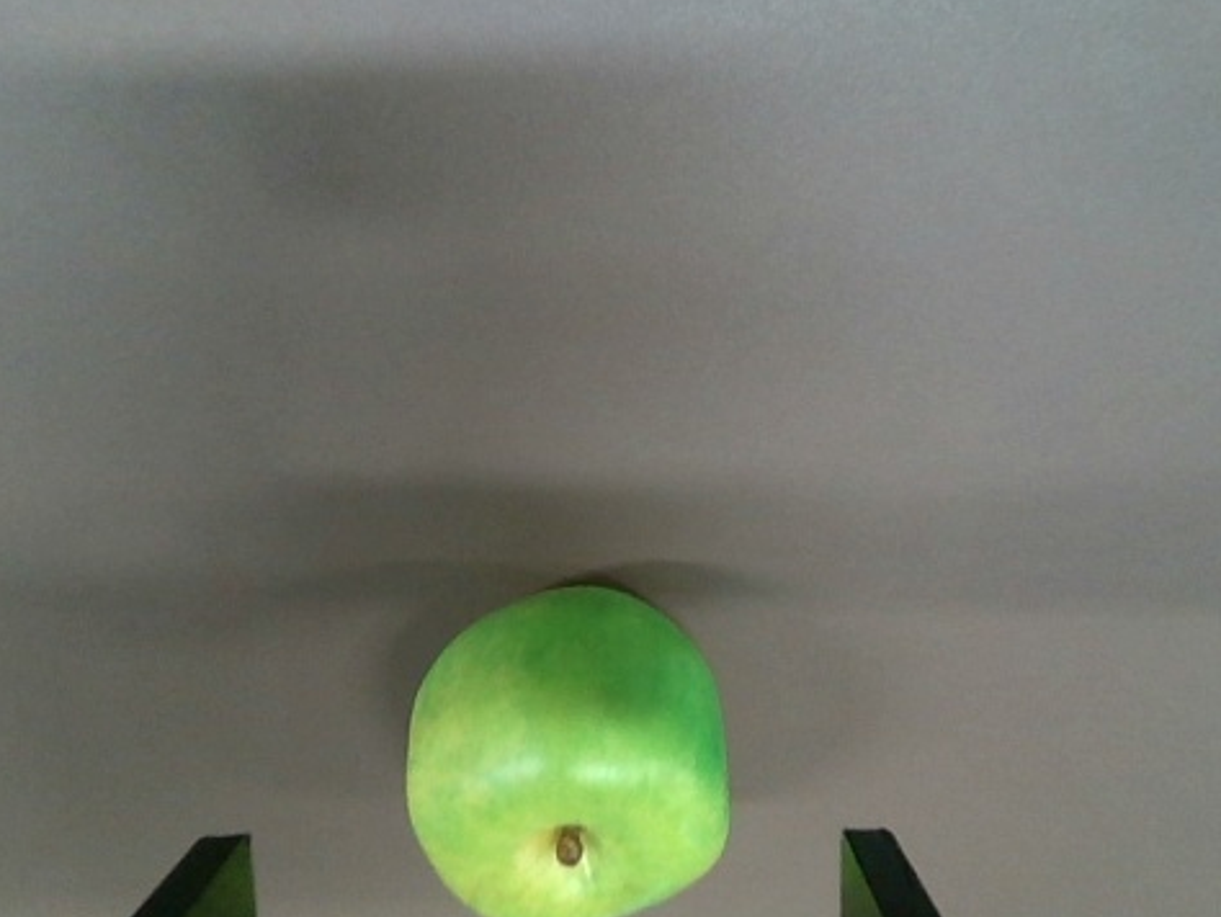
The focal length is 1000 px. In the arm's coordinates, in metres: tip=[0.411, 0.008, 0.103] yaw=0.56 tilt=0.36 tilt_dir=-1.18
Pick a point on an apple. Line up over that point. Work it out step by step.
Apple: pixel (565, 735)
Where the gripper would land: (593, 529)
Gap right in the image ≈ -0.002 m
Gap up in the image ≈ -0.019 m
Image right, in the arm's axes = (cos(yaw), sin(yaw)) = (cos(0.56), sin(0.56)) = (0.847, 0.531)
Image up, in the arm's axes = (-sin(yaw), cos(yaw)) = (-0.531, 0.847)
Move = gap right × image right + gap up × image up = -0.002 × (0.847, 0.531) + (-0.019) × (-0.531, 0.847) = (0.008, -0.017) m
Goal = tip + move = (0.411, 0.008) + (0.008, -0.017) = (0.419, -0.009) m
Distance to move = √(0.008² + (-0.017)²) = 0.019 m
Lined up before the move (within 0.02 m)? 0.019 < 0.02, so yes
